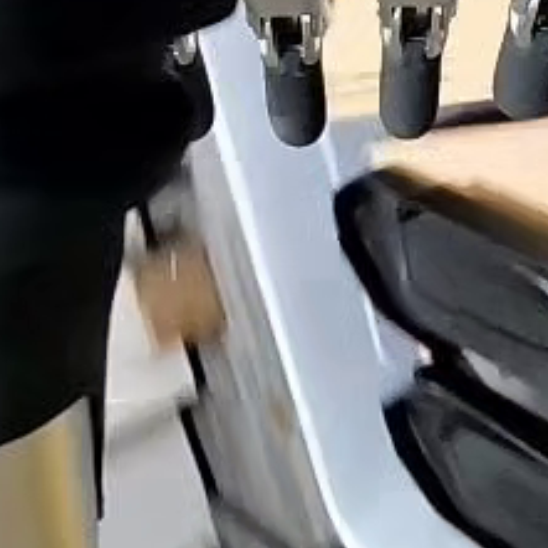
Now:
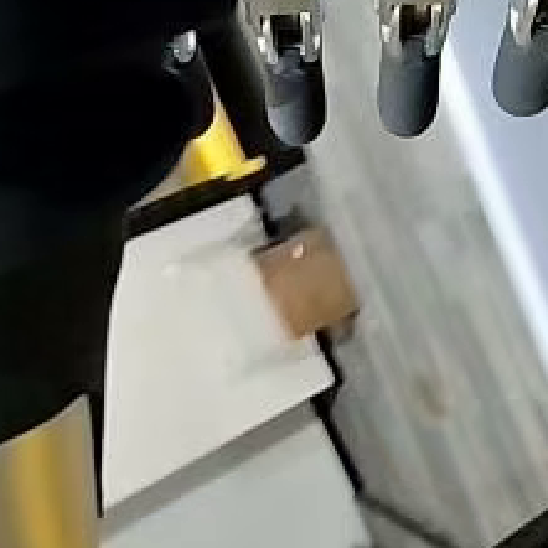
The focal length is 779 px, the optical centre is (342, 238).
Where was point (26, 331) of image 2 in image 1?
on the gripper
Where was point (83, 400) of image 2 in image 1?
on the gripper
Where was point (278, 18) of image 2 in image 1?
on the gripper
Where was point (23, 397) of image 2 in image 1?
on the gripper
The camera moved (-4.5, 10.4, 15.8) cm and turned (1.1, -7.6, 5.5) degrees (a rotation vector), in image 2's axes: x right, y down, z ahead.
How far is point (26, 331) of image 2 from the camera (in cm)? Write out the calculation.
In image 1: it moves with the camera, so can't triangulate
Depth by eye ~ 6.3 cm
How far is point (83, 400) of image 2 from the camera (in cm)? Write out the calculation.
In image 1: it moves with the camera, so can't triangulate
Depth by eye ~ 7.3 cm
